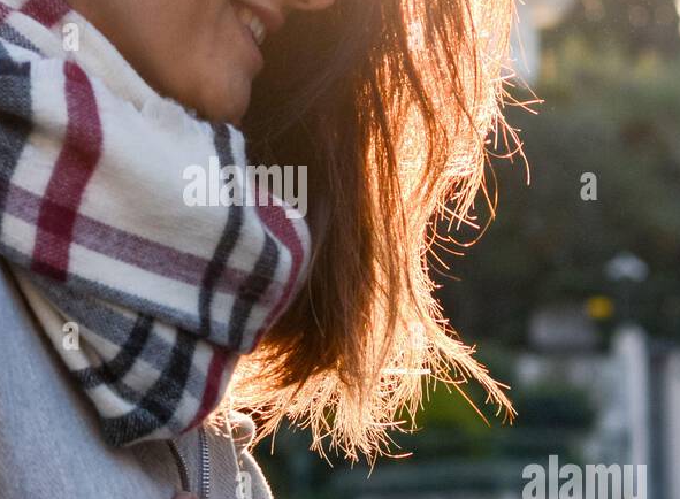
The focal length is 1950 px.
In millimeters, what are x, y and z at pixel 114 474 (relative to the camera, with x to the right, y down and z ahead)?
(-163, 162, 1398)

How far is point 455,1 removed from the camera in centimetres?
197

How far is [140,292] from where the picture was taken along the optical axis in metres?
1.37

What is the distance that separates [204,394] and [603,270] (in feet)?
99.8

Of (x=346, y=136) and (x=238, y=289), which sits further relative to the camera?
(x=346, y=136)

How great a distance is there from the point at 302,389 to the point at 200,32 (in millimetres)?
464

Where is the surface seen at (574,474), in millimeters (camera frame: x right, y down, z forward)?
(2938, 2820, 24575)

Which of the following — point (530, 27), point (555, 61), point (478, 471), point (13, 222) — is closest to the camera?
point (13, 222)

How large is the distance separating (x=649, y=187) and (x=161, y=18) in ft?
103

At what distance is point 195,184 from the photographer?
1413 millimetres

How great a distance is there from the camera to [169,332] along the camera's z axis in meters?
1.39

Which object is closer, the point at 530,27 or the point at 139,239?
the point at 139,239

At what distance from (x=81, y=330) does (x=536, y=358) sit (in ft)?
86.7

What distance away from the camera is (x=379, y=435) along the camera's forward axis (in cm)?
209

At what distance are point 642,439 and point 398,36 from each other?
1019 inches

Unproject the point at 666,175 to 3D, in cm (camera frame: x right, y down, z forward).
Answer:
(564, -128, 3394)

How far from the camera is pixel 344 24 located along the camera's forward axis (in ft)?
6.36

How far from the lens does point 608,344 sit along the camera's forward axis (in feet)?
98.1

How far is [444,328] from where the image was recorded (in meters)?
2.15

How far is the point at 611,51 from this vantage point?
36.6 m

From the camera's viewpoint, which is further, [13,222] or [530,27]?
[530,27]

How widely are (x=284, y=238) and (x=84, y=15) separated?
0.25 meters

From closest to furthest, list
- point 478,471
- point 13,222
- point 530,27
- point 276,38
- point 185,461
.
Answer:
point 13,222 → point 185,461 → point 276,38 → point 530,27 → point 478,471
